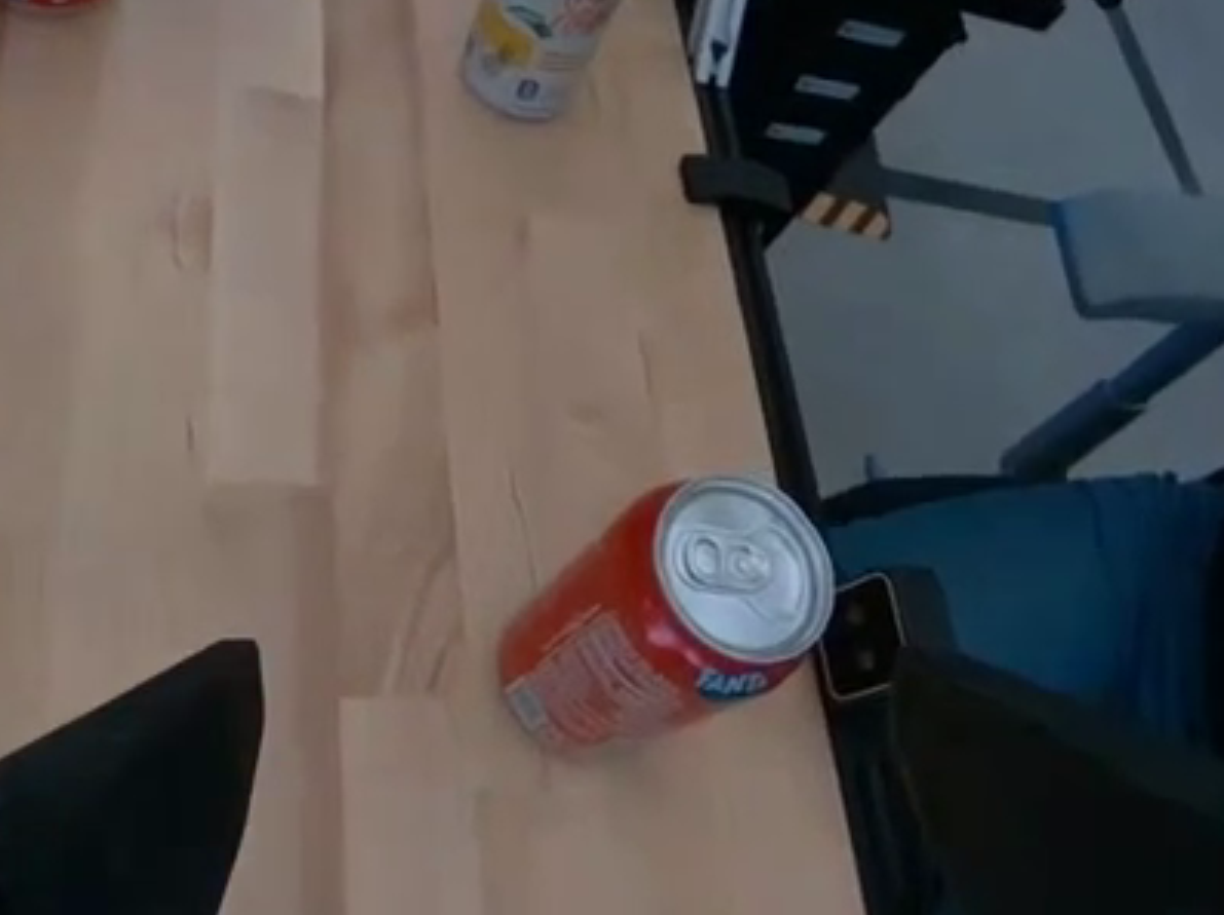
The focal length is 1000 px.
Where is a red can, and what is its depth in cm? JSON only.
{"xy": [676, 620], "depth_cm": 26.0}
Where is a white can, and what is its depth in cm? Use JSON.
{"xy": [547, 7], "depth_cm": 41.9}
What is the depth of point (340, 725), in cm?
34.1
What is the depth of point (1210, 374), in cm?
194.0
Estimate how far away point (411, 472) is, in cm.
38.6
